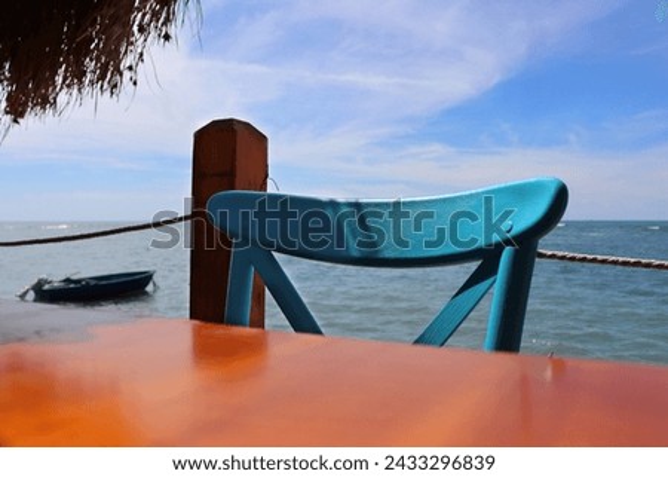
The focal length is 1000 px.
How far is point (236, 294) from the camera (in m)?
1.33
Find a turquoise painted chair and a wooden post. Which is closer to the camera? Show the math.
Turquoise painted chair: pixel (397, 244), depth: about 123.2 cm
Wooden post: pixel (210, 177), depth: about 176.8 cm
Comparison: 123.2 < 176.8
Closer to the camera: turquoise painted chair
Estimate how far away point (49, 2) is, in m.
1.34
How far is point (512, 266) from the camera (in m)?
1.16
